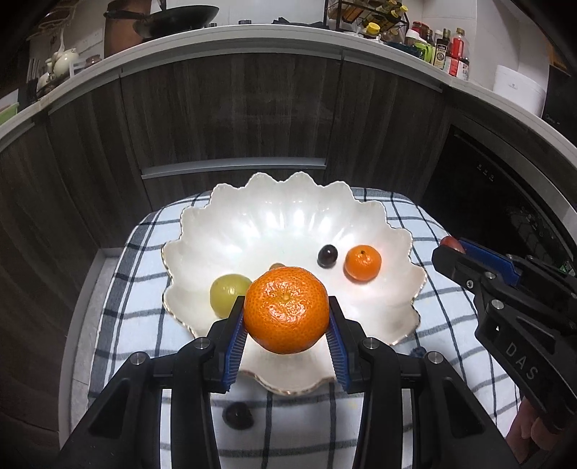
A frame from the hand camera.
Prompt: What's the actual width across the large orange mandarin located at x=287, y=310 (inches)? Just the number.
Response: 1.5

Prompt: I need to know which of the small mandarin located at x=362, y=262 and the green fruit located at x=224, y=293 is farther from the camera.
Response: small mandarin

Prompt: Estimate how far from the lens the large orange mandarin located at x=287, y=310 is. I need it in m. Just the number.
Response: 0.091

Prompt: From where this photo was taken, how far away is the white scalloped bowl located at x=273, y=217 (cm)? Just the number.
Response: 32.3

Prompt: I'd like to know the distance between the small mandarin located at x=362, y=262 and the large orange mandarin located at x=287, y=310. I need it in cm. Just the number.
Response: 18.4

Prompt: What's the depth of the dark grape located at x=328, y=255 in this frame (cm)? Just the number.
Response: 27.3

